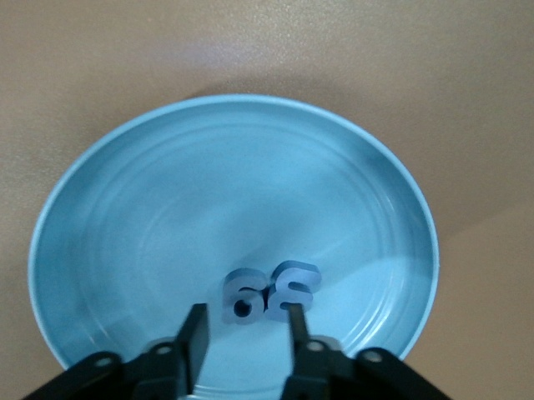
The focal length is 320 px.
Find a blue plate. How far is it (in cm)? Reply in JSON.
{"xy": [210, 187], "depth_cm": 16.1}
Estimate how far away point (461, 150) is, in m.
0.17
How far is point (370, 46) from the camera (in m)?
0.15
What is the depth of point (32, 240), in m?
0.14
